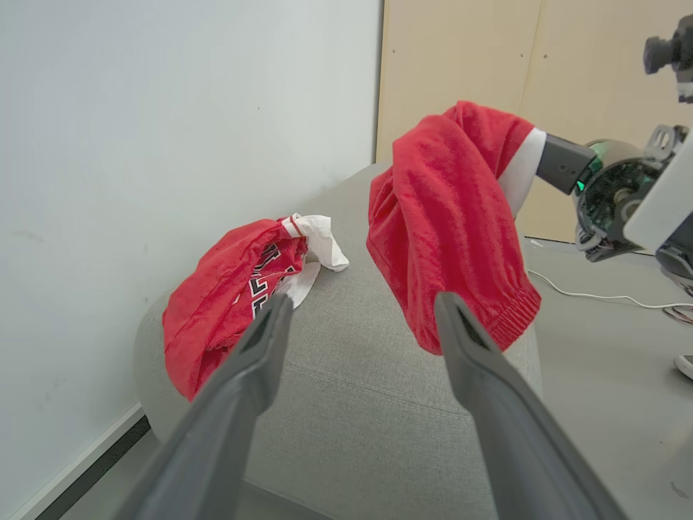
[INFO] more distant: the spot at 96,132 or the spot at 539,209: the spot at 539,209
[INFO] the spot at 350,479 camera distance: 40.0cm
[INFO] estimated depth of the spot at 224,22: 70.2cm
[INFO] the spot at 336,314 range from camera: 45.9cm
